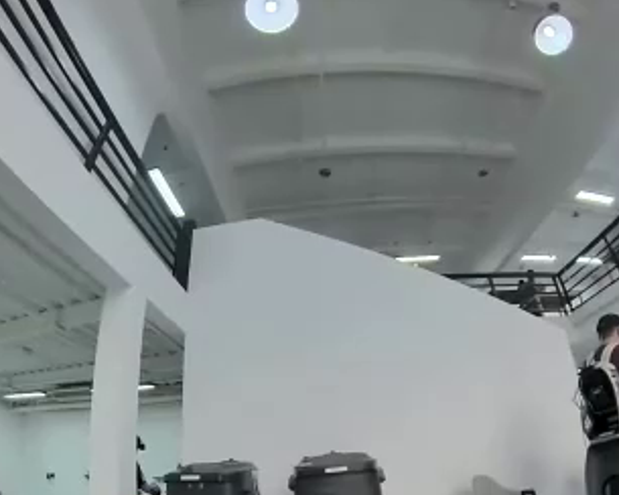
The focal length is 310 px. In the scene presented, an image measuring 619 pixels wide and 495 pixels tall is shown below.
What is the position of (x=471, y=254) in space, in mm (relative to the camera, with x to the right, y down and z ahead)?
(4101, -17, 7511)

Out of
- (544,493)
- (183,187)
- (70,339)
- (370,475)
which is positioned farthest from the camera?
(183,187)

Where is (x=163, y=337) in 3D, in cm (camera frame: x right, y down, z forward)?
(-154.4, 86.3, 293.9)

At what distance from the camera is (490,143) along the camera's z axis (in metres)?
5.529

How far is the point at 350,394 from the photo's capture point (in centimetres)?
228.5

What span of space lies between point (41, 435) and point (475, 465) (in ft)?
22.705

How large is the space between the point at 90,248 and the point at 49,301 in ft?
4.434

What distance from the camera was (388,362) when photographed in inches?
96.37

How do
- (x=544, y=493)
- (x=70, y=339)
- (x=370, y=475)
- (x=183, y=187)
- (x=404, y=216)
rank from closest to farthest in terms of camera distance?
(x=370, y=475)
(x=544, y=493)
(x=70, y=339)
(x=183, y=187)
(x=404, y=216)

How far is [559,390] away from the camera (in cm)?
228.2

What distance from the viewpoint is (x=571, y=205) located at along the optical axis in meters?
5.729

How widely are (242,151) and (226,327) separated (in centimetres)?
358.2

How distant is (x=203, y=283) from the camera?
9.785ft

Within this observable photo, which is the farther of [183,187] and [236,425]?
[183,187]

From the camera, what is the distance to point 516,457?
192.5cm

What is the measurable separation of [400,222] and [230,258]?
15.653ft

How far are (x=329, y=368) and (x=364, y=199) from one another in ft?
14.870

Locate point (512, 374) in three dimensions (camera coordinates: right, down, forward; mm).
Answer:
(1923, 1041, 2384)

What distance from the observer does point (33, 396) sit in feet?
12.298

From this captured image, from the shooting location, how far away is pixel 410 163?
5.809 metres

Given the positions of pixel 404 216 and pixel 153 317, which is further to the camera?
pixel 404 216

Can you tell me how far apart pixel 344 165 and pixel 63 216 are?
15.924ft

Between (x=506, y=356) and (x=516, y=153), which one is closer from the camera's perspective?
(x=506, y=356)
